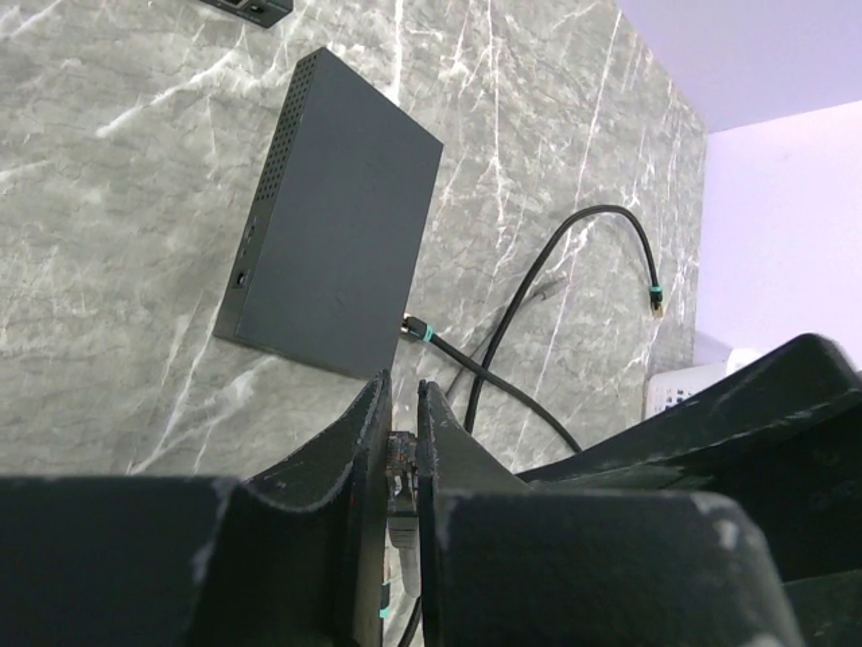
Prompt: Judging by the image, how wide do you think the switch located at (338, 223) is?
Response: Approximately 10 cm.

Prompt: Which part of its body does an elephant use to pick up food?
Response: Its trunk

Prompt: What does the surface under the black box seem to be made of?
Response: Grey marble or a marble-look material

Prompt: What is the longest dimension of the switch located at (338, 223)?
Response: Approximately 16 cm.

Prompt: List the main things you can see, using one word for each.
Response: Box, cable, connector, gripper, table

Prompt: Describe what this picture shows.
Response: A dark gripper reaches over a grey marbled surface where a flat black box lies near black cables with metal-tipped connectors.

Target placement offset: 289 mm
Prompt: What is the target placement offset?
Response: The target placement offset is 289 mm.

